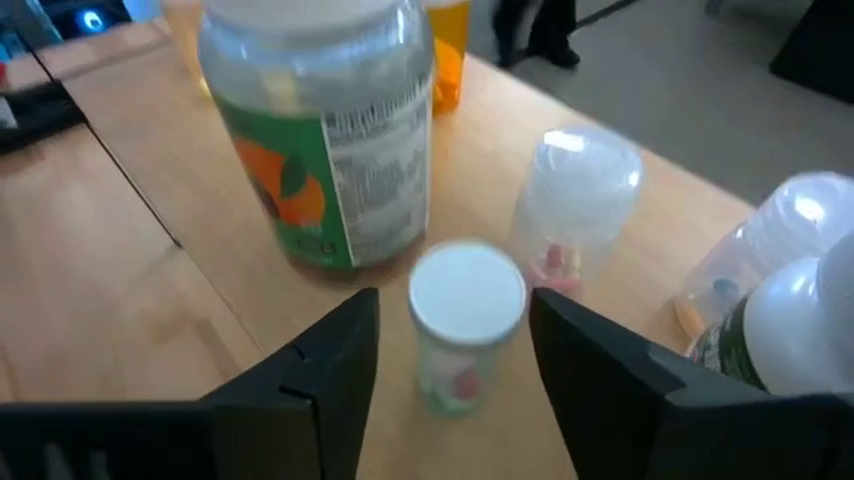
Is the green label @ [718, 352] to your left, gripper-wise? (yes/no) No.
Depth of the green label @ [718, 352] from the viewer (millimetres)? 99 millimetres.
